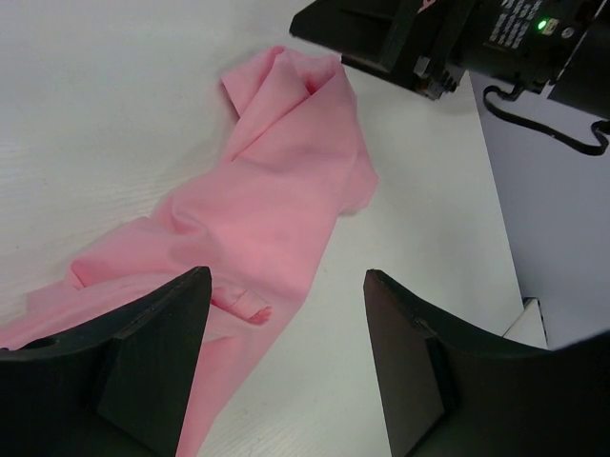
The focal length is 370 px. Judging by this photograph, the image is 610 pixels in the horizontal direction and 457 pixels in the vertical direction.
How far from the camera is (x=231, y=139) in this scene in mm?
299

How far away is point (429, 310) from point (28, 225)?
0.225m

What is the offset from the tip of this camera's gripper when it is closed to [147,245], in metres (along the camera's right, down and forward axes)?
(-0.088, -0.010, 0.075)

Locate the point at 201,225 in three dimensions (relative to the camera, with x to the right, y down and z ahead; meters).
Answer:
(-0.070, -0.006, 0.261)

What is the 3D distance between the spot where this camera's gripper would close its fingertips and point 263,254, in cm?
14.1

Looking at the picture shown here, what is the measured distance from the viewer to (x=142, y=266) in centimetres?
21.9

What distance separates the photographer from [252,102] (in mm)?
296

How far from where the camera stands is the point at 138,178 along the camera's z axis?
254mm

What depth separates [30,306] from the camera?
0.208m

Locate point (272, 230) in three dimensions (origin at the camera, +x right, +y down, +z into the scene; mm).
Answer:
(-23, -3, 292)

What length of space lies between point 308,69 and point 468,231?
343mm

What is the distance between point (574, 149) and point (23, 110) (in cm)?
67.5

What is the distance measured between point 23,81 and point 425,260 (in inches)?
16.43

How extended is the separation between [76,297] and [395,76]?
266 millimetres

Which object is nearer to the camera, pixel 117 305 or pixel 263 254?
pixel 117 305

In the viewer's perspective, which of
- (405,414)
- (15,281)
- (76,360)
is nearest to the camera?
(76,360)

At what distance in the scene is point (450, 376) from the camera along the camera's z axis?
65mm

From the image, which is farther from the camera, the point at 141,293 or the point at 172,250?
the point at 172,250

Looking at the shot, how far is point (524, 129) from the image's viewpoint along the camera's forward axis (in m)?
0.597

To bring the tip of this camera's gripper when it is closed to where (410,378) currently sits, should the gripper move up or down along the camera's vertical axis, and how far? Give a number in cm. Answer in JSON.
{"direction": "down", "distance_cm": 1.7}

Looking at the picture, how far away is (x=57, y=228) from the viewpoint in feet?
0.728

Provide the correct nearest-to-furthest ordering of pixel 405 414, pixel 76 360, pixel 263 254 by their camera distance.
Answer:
pixel 76 360
pixel 405 414
pixel 263 254

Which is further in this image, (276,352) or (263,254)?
(276,352)

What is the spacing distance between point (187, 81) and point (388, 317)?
252 millimetres

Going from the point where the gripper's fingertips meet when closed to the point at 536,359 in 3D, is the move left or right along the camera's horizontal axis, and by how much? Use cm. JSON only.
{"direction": "right", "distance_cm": 3.2}

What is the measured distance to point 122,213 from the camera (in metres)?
0.246

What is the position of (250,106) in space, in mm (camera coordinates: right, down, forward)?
(-40, -102, 296)
